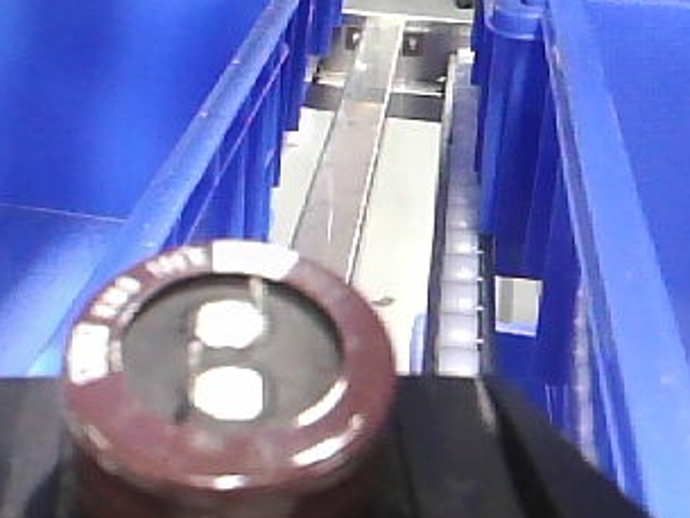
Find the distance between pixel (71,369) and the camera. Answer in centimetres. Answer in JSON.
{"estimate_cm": 9.7}

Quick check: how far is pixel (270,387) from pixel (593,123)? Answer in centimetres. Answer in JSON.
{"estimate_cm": 34.2}

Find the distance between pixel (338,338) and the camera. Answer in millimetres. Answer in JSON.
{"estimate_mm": 104}

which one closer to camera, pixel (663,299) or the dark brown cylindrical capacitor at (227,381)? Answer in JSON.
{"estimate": "dark brown cylindrical capacitor at (227,381)"}

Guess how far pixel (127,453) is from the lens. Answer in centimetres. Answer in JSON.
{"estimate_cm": 9.2}

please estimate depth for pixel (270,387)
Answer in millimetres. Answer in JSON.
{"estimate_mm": 99}

